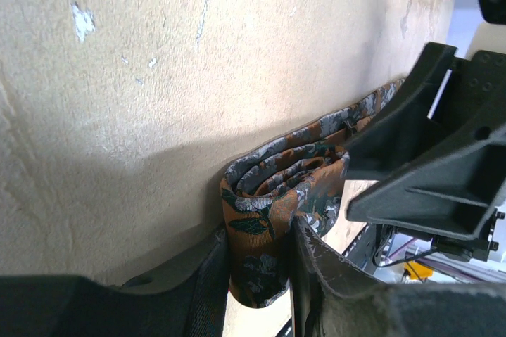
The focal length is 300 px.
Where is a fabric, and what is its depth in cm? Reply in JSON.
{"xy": [282, 183], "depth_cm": 14.7}
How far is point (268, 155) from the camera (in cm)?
16.5
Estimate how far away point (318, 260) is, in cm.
9.1
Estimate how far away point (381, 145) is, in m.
0.212
